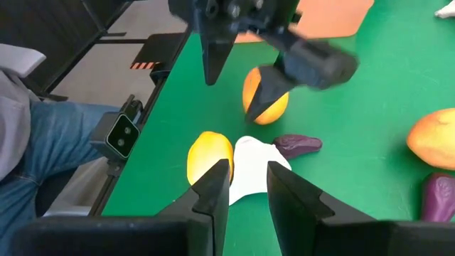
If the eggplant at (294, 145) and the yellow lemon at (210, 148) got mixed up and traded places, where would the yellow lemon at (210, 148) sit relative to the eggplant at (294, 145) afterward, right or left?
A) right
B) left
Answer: A
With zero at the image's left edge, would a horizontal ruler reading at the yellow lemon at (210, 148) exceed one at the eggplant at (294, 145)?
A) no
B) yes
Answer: A
